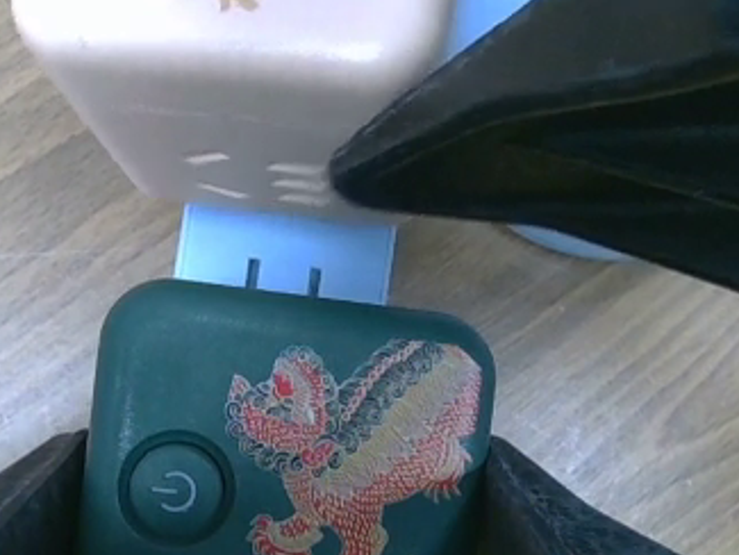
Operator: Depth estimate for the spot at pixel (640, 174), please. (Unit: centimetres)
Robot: about 10.2 centimetres
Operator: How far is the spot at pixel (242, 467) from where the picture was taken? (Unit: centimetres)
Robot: about 11.8 centimetres
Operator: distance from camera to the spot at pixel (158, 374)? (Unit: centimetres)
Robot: about 11.8 centimetres
